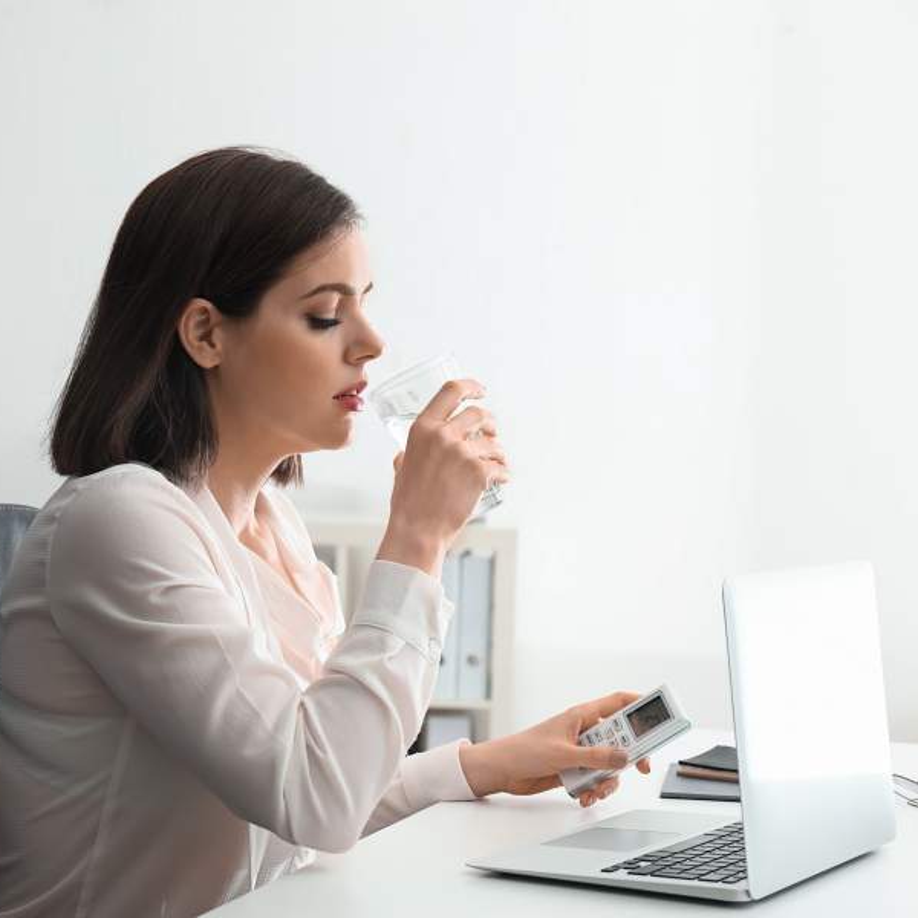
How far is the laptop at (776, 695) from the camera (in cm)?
115.9
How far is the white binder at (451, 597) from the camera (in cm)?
319.3
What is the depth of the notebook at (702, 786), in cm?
149.5
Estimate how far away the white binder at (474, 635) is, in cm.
319.9
